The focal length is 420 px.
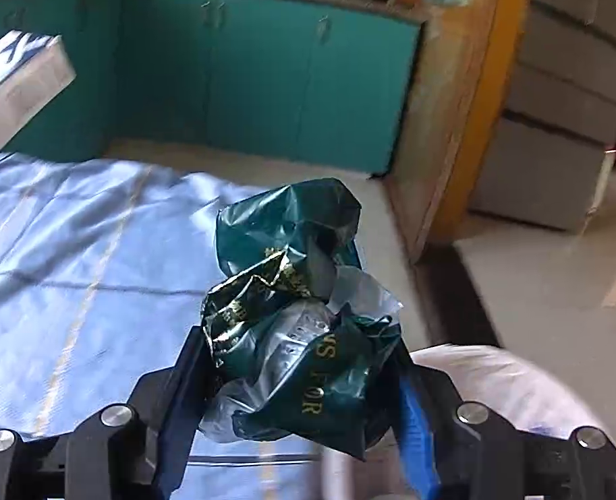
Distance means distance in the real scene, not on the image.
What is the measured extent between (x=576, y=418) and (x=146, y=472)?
42.2 cm

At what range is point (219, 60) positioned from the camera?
62.83 inches

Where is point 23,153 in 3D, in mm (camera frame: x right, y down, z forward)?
(-889, -292, 1056)

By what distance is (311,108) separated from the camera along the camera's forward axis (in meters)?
1.715

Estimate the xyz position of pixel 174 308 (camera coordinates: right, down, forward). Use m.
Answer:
(-0.118, 0.053, 0.353)

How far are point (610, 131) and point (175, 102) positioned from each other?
2.034m

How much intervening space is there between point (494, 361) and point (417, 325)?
0.772m

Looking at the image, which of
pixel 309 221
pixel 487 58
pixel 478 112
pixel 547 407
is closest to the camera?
pixel 309 221

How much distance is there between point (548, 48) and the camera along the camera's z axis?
1.359m

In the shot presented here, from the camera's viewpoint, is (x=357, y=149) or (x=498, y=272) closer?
(x=498, y=272)

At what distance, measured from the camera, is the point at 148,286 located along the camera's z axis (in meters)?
0.370

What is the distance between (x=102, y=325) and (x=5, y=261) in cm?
15.6

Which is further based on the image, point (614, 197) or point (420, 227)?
point (614, 197)

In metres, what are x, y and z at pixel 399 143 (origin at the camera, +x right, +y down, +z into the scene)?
(0.403, -0.465, 1.763)

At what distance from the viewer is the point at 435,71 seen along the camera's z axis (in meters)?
1.383

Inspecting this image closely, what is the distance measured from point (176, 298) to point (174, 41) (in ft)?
5.130

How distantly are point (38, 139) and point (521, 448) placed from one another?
1.459 meters

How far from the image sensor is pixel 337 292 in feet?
0.357

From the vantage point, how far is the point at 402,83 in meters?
1.648

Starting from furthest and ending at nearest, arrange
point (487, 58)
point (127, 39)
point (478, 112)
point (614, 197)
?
point (614, 197), point (127, 39), point (478, 112), point (487, 58)

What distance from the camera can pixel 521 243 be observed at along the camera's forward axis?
1.697 m

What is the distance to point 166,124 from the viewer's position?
5.758ft

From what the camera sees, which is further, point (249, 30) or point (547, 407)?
point (249, 30)
